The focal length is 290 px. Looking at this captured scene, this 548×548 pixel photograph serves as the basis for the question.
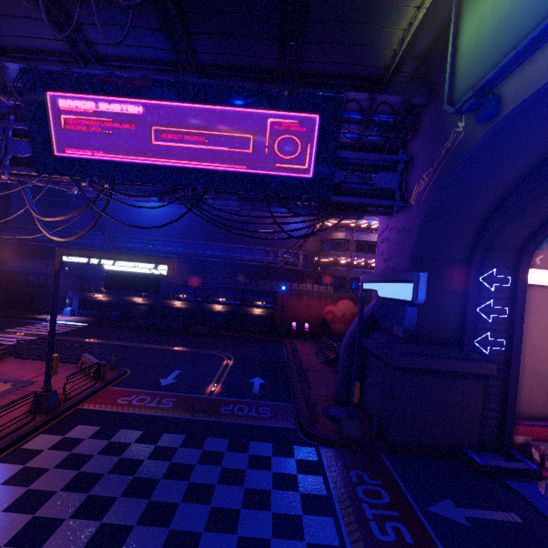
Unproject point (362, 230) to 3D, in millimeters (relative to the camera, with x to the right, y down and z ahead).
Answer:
(11133, -5407, 36976)

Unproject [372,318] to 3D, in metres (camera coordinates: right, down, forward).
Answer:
(5.57, 2.52, 16.52)

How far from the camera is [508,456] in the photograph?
12.5m

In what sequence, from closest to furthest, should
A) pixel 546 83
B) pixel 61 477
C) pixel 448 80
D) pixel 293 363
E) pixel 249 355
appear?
pixel 546 83
pixel 61 477
pixel 448 80
pixel 293 363
pixel 249 355

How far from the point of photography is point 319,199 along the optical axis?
48.7 feet

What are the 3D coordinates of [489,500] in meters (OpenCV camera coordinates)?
(7.39, 7.79, 9.94)

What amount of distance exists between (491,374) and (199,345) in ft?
74.6

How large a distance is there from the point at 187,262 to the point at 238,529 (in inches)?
1240

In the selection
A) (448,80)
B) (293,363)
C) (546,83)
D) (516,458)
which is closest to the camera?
(546,83)

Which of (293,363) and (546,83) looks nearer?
(546,83)

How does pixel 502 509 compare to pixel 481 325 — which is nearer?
pixel 502 509

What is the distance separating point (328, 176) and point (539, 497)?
14.6m

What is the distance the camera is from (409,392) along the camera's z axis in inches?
500

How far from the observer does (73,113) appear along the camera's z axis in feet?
43.0

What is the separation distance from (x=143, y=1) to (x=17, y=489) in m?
14.6

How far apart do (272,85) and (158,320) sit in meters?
28.2

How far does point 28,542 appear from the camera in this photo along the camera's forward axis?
681cm

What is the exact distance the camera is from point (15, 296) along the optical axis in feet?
120

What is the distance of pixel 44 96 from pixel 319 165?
12577 mm

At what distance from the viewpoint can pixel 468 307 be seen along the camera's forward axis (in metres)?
13.0

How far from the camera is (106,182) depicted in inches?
549

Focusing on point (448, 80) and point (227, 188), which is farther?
point (227, 188)

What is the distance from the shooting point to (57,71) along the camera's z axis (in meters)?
12.7
